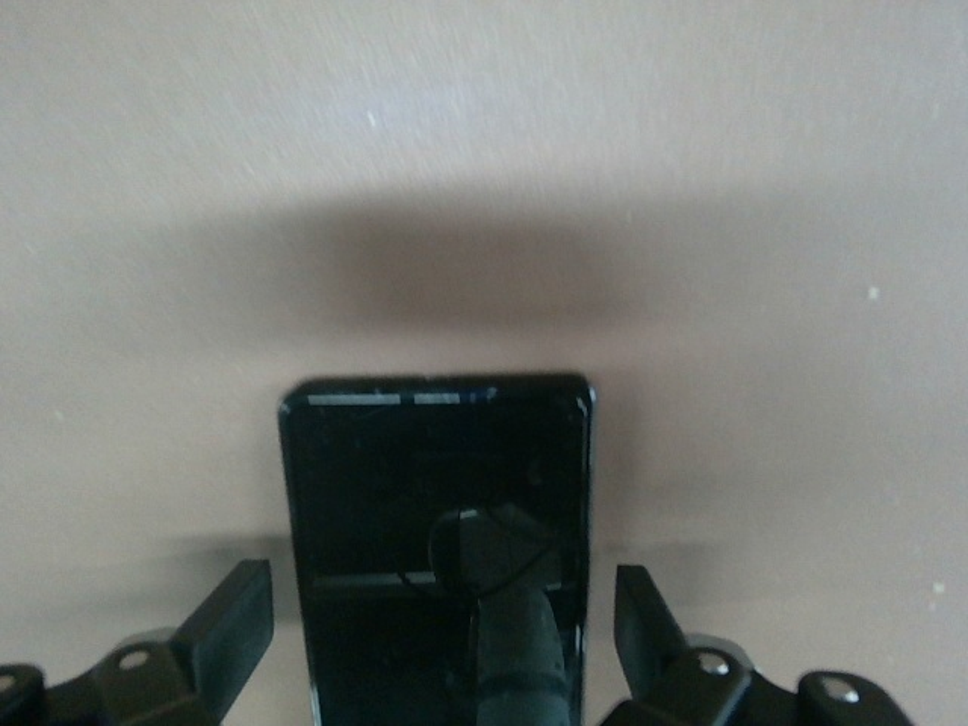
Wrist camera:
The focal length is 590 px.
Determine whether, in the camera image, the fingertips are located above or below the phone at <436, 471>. below
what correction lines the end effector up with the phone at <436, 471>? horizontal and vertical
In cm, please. left: 0.1, then up: 3.8
